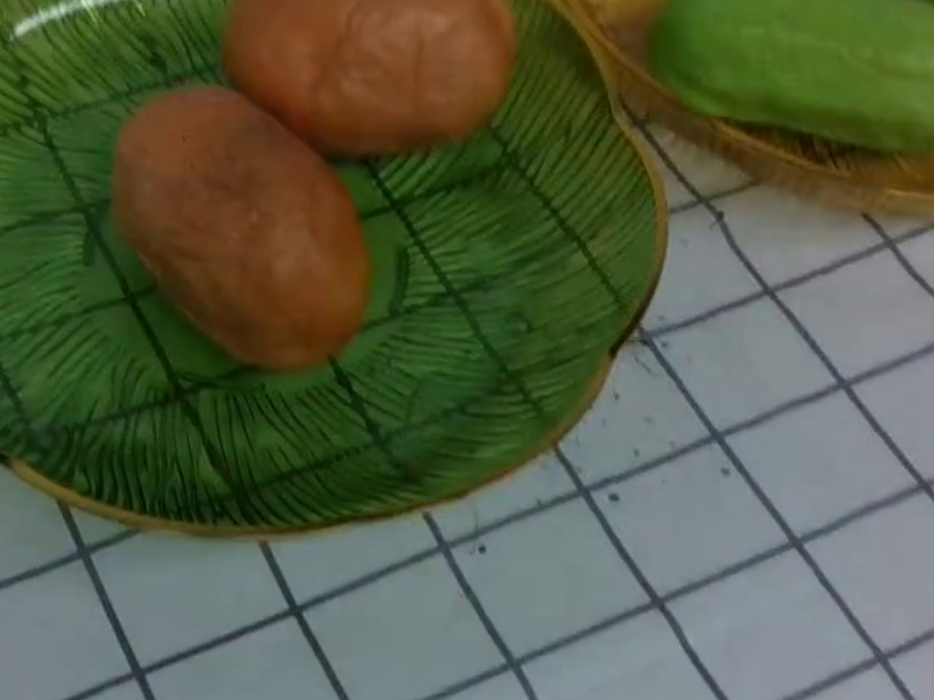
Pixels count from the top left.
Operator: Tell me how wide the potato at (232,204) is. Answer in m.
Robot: 0.058 meters
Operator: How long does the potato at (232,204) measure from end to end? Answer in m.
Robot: 0.088 meters
